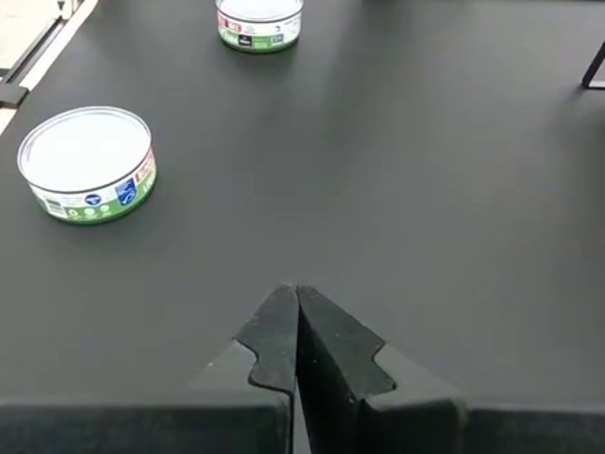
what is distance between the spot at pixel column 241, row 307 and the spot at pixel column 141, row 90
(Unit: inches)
About 9.2 in, straight-line.
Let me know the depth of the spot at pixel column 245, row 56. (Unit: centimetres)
The spot at pixel column 245, row 56 sits about 42.2 cm away.
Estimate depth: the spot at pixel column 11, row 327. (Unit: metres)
The camera is 0.226 m from the spot at pixel column 11, row 327.
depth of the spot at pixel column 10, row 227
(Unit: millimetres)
The camera is 267 mm from the spot at pixel column 10, row 227.
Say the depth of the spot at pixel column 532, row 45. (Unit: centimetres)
Its depth is about 47.4 cm.
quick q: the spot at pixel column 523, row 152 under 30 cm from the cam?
no
